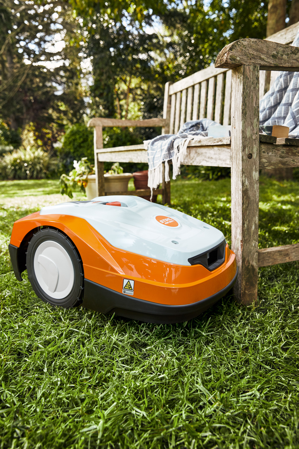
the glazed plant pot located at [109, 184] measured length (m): 0.321
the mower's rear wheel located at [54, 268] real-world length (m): 0.237
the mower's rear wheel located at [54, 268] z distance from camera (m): 1.109
